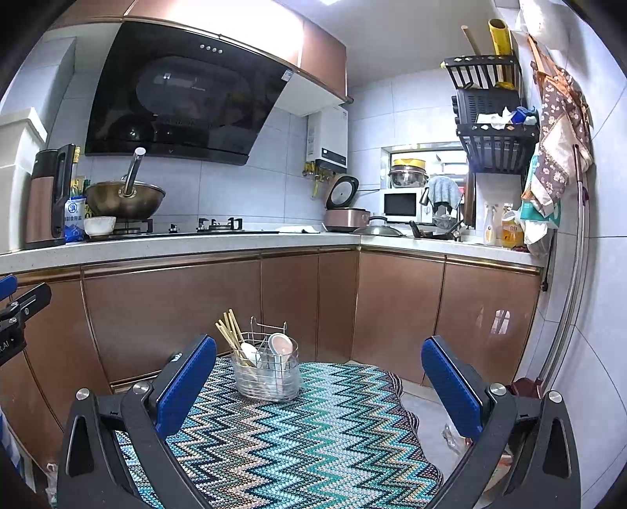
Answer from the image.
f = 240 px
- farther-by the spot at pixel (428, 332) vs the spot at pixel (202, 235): 36.8 centimeters
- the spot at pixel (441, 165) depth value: 146.7 centimeters
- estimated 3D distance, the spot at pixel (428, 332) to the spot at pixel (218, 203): 124.5 centimeters
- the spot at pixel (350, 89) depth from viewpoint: 175.9 centimeters
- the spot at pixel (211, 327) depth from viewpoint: 67.2 centimeters
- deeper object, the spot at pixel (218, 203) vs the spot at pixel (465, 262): the spot at pixel (218, 203)
